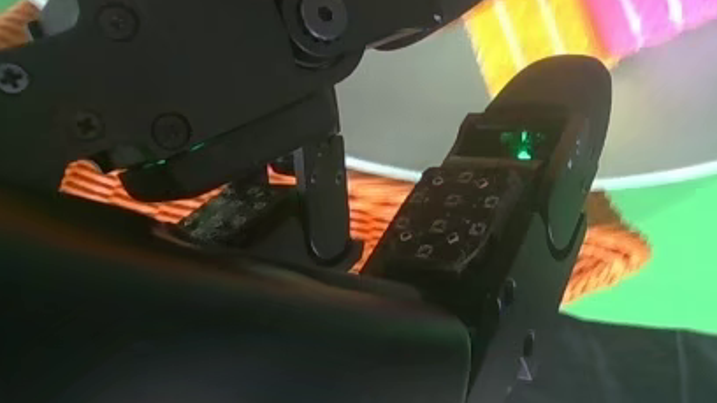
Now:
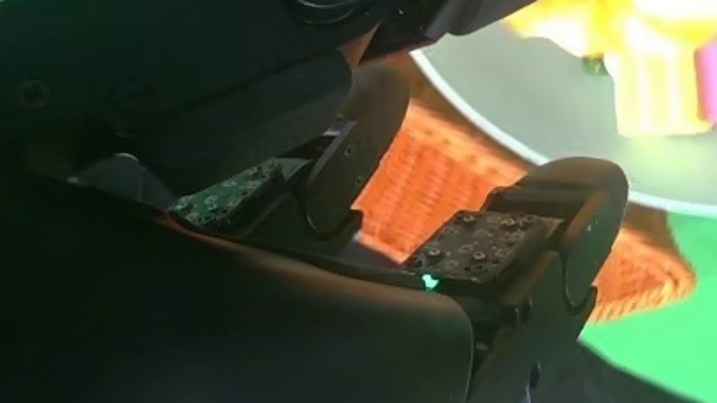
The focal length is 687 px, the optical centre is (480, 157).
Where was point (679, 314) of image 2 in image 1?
hidden
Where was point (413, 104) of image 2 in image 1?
hidden
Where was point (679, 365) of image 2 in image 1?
[651, 301]
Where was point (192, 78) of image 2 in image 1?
on the gripper
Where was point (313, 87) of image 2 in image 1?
on the gripper
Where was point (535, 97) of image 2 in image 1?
[364, 88]
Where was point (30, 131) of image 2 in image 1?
on the gripper
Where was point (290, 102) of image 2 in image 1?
on the gripper
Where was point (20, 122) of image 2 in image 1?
on the gripper
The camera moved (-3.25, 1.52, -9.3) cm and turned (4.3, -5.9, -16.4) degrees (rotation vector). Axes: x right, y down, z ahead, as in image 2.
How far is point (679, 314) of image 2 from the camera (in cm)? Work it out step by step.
Match in image 1: hidden, so can't triangulate
Estimated depth: about 59.0 cm
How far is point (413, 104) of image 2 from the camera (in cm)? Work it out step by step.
Match in image 1: hidden, so can't triangulate
Estimated depth: about 30.8 cm
